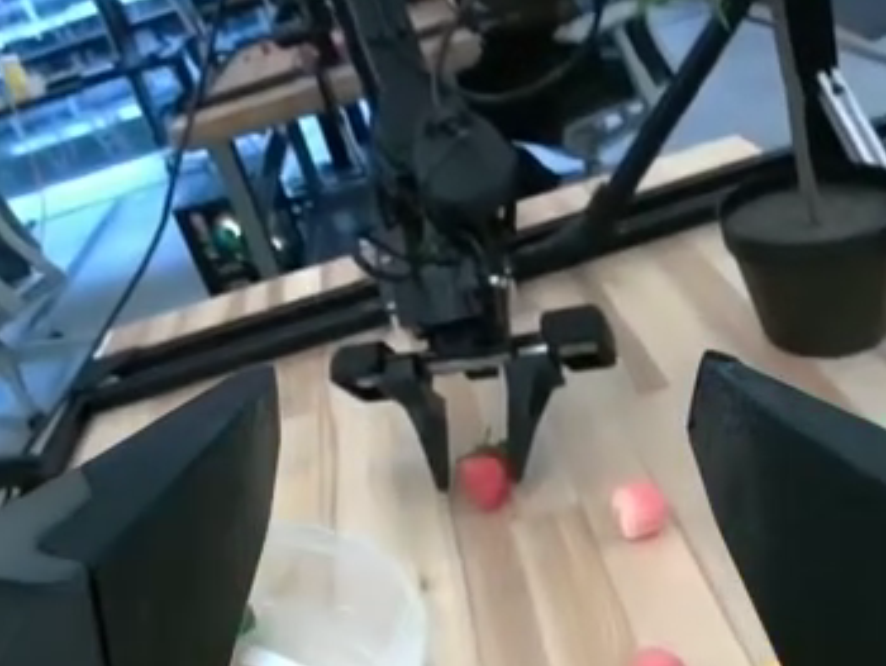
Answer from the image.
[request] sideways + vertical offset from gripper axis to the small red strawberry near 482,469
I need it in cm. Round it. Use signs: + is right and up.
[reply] (+4, -24)
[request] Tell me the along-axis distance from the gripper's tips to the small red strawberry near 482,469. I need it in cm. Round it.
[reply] 34
